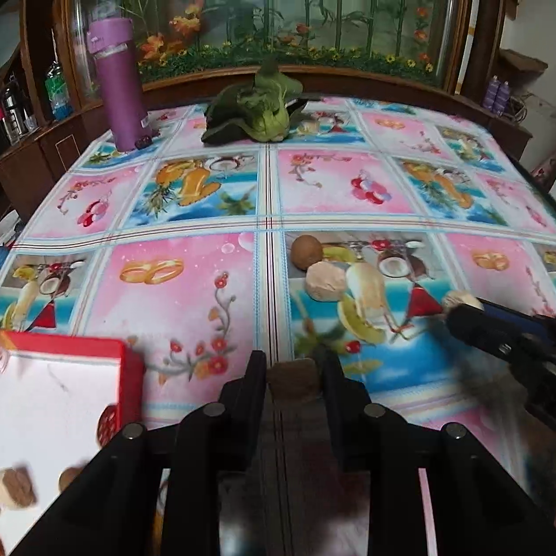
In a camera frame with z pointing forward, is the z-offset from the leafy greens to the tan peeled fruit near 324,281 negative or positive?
Negative.
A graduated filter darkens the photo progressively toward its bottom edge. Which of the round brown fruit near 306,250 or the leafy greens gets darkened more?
The round brown fruit.
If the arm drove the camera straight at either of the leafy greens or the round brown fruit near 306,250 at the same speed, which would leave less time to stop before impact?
The round brown fruit.
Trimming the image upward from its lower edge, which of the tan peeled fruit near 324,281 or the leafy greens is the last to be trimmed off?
The leafy greens.
